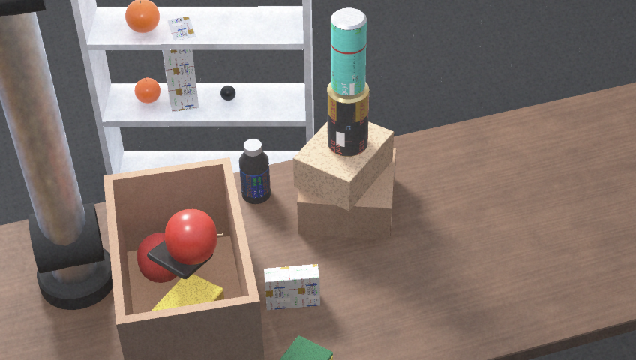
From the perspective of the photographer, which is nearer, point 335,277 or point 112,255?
point 112,255

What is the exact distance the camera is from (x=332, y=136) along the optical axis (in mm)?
1753

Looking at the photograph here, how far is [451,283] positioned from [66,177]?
636mm

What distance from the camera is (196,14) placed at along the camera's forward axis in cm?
267.6

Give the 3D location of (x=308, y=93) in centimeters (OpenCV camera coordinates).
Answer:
(-2.3, -21.3, 269.1)

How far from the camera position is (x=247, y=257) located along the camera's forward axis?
5.208 ft

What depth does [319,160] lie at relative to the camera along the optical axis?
177.0cm

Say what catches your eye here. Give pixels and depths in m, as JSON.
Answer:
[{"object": "can", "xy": [348, 51], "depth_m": 1.628}]

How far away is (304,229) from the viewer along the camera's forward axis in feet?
6.036

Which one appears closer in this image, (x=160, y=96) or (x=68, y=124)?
(x=160, y=96)

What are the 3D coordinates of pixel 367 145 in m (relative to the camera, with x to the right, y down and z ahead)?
(0.080, -0.056, 1.782)

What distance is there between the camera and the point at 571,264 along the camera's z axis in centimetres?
179.4

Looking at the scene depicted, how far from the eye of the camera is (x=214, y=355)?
5.229 feet

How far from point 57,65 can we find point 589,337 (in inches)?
84.02

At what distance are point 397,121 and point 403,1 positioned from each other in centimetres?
59.7

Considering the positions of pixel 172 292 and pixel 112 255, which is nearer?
pixel 112 255

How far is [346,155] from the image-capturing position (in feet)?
5.796

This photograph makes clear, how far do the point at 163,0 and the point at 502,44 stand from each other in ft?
3.642
